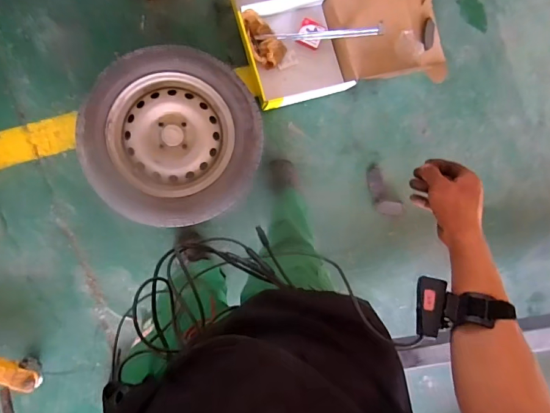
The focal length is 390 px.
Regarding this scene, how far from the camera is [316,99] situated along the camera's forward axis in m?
1.367

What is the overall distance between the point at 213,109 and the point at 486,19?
1.129m

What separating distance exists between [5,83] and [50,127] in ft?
0.633

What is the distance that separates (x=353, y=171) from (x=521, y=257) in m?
0.805

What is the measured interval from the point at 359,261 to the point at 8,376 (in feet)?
3.699

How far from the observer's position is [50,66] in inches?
48.65

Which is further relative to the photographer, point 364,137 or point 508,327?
point 364,137

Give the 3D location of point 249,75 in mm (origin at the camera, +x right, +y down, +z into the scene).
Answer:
(-90, -474, 1371)

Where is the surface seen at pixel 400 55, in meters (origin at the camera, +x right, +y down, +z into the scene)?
(0.455, -0.547, 1.367)

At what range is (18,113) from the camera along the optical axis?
1.242 meters

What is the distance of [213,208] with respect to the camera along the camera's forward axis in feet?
3.969

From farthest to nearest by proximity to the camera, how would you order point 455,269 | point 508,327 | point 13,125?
point 13,125 → point 455,269 → point 508,327

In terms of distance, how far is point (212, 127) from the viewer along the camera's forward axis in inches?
47.65

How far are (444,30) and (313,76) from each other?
0.551 meters

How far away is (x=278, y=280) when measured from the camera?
23.02 inches

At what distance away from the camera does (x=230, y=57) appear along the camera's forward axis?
1.375 m

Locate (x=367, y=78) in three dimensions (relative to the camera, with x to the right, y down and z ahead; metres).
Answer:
(0.334, -0.465, 1.374)

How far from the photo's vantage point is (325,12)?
51.10 inches

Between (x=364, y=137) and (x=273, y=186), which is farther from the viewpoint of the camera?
(x=364, y=137)

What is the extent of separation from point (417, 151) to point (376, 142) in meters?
0.158

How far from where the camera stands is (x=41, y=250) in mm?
1253

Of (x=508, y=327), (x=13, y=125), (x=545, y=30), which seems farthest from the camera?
(x=545, y=30)
